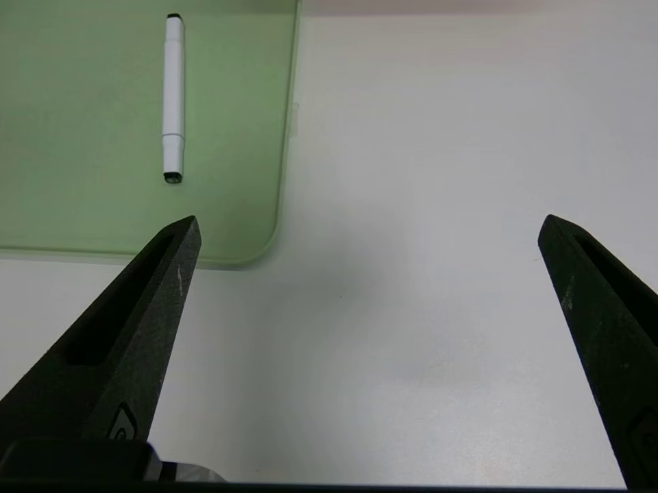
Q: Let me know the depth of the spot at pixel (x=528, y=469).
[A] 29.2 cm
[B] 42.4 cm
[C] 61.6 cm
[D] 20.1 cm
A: [A] 29.2 cm
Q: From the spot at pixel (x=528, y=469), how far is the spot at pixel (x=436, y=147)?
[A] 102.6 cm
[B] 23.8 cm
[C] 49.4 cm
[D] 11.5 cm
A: [B] 23.8 cm
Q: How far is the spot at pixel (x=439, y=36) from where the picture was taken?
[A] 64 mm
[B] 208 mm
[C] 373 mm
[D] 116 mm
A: [C] 373 mm
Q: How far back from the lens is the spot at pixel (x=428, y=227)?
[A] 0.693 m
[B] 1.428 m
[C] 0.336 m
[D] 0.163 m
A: [C] 0.336 m
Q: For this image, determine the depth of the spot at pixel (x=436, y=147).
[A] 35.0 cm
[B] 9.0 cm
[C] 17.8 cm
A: [A] 35.0 cm
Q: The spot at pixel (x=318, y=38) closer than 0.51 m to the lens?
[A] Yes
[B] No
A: [A] Yes
